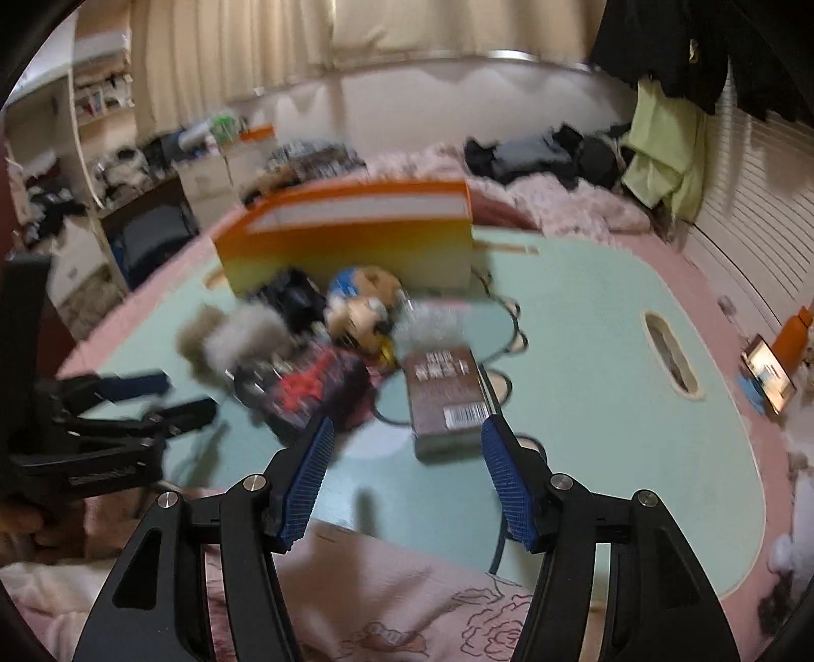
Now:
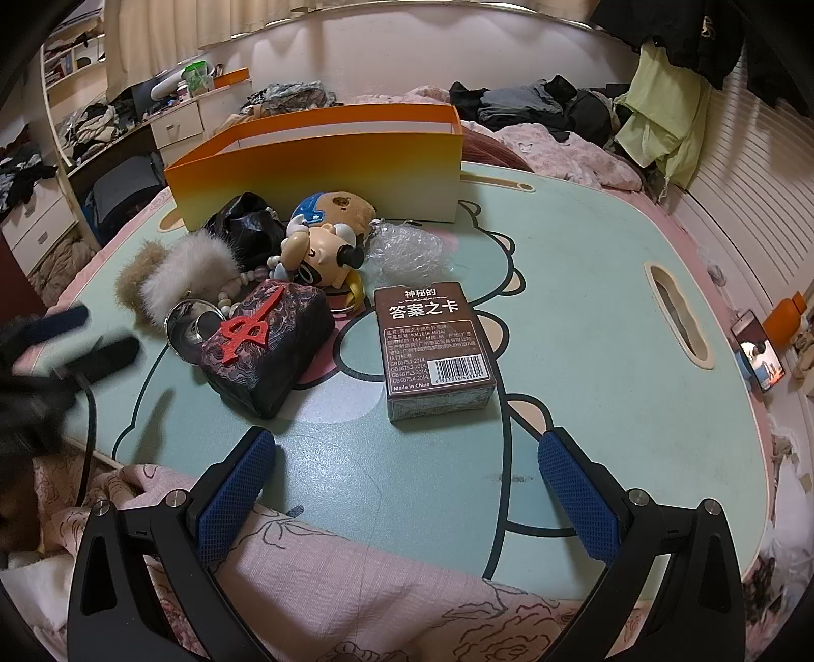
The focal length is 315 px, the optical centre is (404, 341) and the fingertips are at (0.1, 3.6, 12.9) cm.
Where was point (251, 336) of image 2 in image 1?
[308, 390]
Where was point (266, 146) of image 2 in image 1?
[304, 228]
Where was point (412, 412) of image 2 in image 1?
[433, 449]
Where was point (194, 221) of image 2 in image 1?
[241, 285]
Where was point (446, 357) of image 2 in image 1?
[458, 406]
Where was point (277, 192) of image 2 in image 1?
[313, 263]
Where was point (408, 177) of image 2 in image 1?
[427, 256]
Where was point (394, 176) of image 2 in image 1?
[415, 251]
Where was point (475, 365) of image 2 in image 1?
[480, 411]
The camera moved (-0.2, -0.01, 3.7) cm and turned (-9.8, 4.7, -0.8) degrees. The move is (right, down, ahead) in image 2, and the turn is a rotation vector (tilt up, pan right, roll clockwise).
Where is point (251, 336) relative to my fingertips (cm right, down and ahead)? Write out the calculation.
Same point in image 1: (308, 390)
Lens distortion: too large to triangulate
Depth ≈ 11.0 cm
Right of the camera ≈ -5.9 cm
Down from the camera ≈ -0.2 cm
From the fingertips = (right, down, depth) - fingertips = (-5.9, -0.2, 11.0) - (0.1, 3.6, 12.9) = (-6.0, -3.8, -1.9) cm
Would closing now pinch that exact spot? no
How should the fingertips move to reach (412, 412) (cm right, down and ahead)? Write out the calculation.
Same point in image 1: (433, 449)
Lens distortion: too large to triangulate
Depth ≈ 11.5 cm
Right of the camera = (x - centre x) × depth / focal length = (412 - 404) × 11.5 / 315 = 0.3 cm
Down from the camera = (y - centre y) × depth / focal length = (412 - 341) × 11.5 / 315 = 2.6 cm
From the fingertips = (right, down, depth) - fingertips = (0.3, 2.6, 11.5) - (0.1, 3.6, 12.9) = (0.2, -1.0, -1.4) cm
Would closing now pinch that exact spot? maybe
